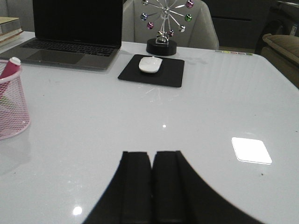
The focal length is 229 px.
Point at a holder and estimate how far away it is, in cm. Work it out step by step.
Location: (13, 108)
Edges: (15, 73), (15, 135)
Size in the image = 135 - 73 = 62 px
Actual size ≈ 10.1 cm
Distance = focal length * actual size / size in the image = 229 * 10.1 / 62 = 37.3 cm
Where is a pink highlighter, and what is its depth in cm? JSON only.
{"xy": [10, 68], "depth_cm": 33.7}
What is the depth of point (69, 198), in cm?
28.2
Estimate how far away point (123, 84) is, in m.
0.560
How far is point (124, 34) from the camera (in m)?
0.973
